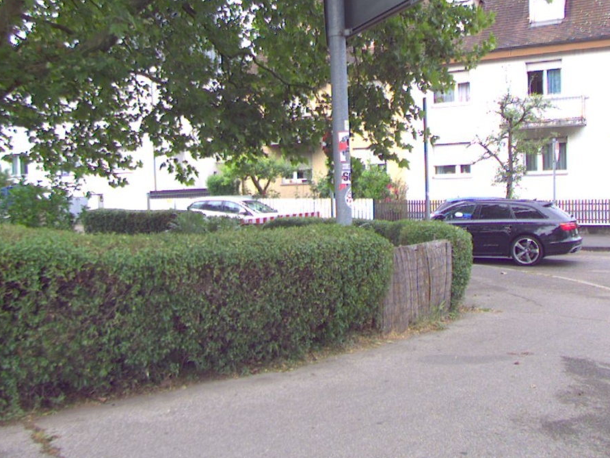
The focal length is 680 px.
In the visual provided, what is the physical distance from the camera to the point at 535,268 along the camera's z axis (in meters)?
14.5

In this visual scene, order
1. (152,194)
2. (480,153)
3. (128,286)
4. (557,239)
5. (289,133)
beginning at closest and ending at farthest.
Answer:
1. (128,286)
2. (289,133)
3. (557,239)
4. (480,153)
5. (152,194)

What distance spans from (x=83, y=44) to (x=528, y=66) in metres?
21.5

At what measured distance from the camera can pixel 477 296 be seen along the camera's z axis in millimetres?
9629

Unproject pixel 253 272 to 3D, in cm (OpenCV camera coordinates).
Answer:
(-38, 30, 500)

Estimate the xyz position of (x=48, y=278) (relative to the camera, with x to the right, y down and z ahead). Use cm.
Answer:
(-151, 28, 398)

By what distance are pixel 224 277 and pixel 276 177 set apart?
23.1m

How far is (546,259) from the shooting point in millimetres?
15977

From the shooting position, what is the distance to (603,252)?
17.9 m

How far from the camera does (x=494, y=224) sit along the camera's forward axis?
614 inches

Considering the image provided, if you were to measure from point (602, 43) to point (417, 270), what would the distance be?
70.5 feet

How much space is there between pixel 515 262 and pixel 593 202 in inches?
462

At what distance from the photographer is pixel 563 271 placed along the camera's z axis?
1393cm

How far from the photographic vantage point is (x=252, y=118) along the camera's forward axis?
10.5 m

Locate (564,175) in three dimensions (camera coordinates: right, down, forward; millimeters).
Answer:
(9874, -1975, 26048)

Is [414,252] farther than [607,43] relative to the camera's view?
No

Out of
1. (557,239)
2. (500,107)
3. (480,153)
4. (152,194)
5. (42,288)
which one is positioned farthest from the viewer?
(152,194)

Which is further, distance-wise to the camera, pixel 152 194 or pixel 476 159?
pixel 152 194

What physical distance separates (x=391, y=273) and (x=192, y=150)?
612cm

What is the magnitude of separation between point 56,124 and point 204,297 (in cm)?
1198

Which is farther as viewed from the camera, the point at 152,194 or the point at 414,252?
the point at 152,194

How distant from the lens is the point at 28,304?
4.12 metres

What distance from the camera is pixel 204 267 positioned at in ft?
15.7
